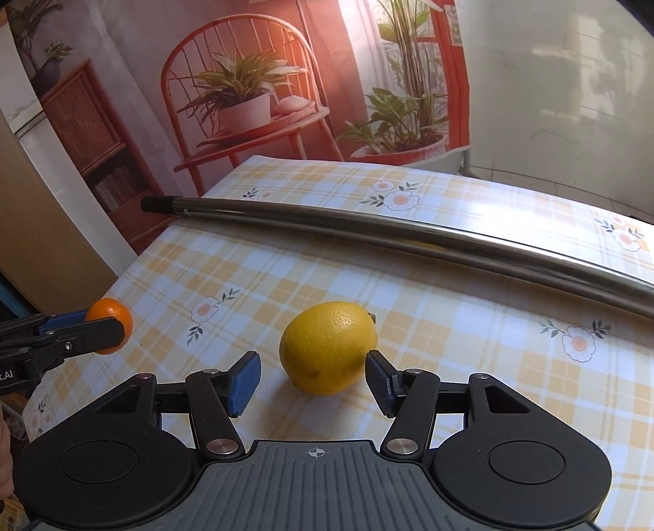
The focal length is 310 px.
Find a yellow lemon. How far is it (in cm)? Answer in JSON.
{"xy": [328, 347], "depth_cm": 16.2}
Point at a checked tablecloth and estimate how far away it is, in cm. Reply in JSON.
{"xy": [285, 261], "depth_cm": 29.6}
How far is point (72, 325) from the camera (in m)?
0.14
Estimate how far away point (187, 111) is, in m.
0.66
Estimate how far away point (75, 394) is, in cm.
25.1
